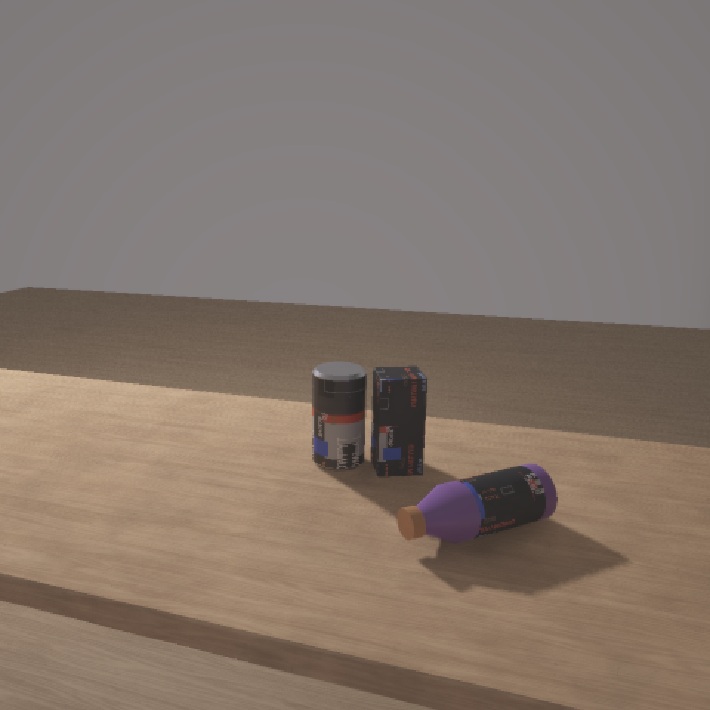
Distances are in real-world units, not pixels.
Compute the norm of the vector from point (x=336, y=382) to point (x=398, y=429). 9.2 centimetres
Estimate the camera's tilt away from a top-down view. 74 degrees
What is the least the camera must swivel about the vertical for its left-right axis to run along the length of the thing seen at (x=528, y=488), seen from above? 29 degrees
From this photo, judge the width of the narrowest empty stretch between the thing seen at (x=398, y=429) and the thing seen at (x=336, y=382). 0.8 centimetres
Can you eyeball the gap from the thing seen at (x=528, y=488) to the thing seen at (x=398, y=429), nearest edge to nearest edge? 9.7 centimetres
